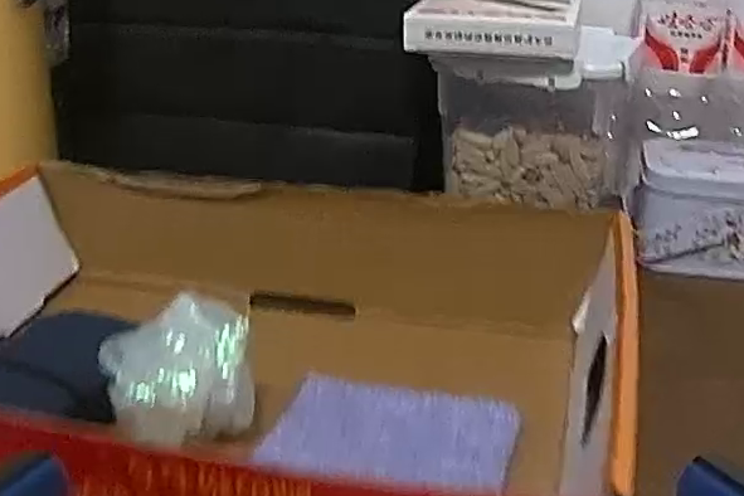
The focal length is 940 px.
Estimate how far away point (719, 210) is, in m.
0.530
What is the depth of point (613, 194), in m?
0.578
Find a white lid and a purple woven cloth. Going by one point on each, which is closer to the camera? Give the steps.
White lid: pixel (677, 169), depth ≈ 53.9 cm
Purple woven cloth: pixel (343, 431), depth ≈ 38.6 cm
Comparison: 38.6 < 53.9
Closer to the camera: purple woven cloth
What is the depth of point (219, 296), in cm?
51.0
